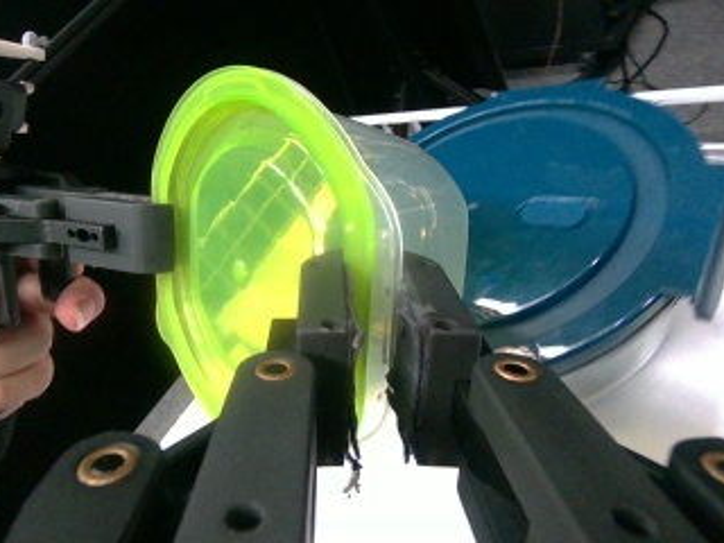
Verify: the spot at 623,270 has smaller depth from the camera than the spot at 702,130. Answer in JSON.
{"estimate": true}

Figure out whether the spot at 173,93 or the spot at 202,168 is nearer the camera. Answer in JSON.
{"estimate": "spot at 202,168"}

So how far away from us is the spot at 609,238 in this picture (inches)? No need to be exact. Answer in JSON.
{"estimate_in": 7}

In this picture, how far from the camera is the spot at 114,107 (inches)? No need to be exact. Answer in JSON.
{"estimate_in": 41}

